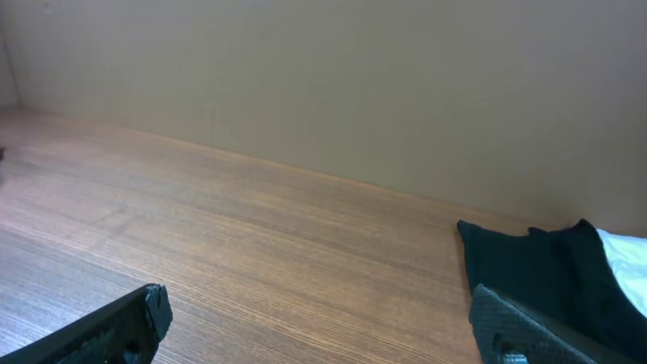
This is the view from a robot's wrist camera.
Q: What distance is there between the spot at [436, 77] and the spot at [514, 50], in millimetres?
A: Best guess: 112 millimetres.
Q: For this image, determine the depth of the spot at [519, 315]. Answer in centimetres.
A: Somewhere near 7.5 centimetres.
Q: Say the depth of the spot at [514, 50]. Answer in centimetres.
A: The spot at [514, 50] sits about 47.5 centimetres away.
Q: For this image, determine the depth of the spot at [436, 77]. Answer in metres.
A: About 0.524 metres from the camera.
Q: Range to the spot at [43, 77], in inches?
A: Estimated at 31.0 inches.
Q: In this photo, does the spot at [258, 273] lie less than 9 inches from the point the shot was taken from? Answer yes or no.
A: no
